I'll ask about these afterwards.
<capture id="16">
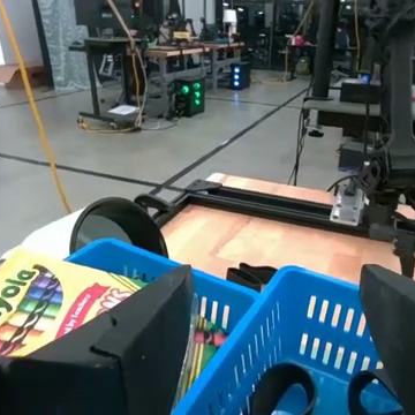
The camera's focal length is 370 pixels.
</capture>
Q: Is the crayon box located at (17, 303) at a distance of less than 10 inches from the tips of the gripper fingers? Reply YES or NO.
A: YES
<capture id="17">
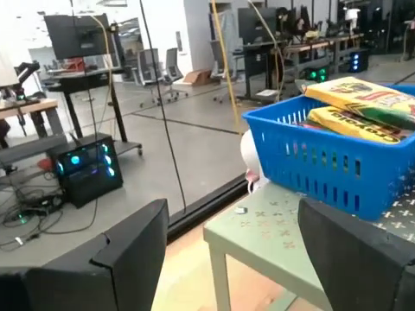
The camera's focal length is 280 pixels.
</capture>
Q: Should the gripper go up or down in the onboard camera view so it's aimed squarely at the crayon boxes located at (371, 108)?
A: up
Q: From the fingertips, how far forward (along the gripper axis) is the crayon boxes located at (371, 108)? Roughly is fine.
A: 5 inches
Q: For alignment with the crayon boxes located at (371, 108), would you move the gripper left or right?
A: right
